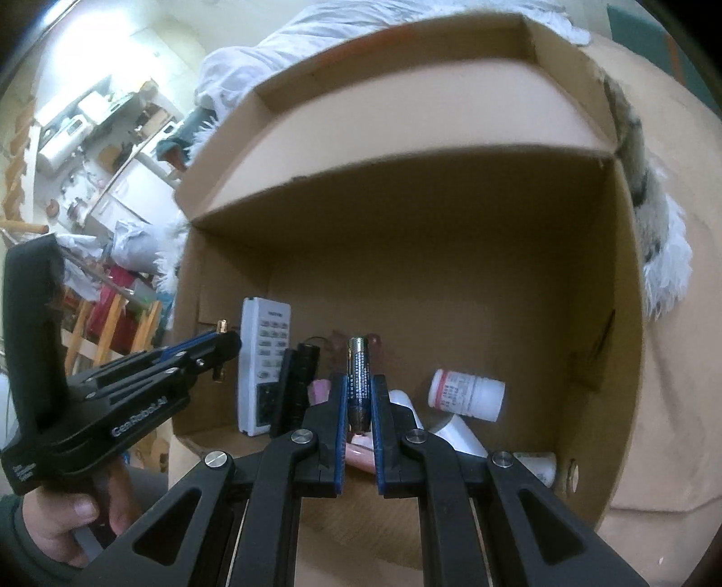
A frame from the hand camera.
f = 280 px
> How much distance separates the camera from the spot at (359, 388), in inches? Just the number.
4.4
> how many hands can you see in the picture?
there's one hand visible.
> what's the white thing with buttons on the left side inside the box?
a white remote control
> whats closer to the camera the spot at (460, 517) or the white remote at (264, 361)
spot at (460, 517)
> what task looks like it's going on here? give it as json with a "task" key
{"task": "using a hand-held gripper to move small items into or out of a cardboard box"}
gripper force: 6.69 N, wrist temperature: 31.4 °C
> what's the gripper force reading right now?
the gripper force is 6.69 N.
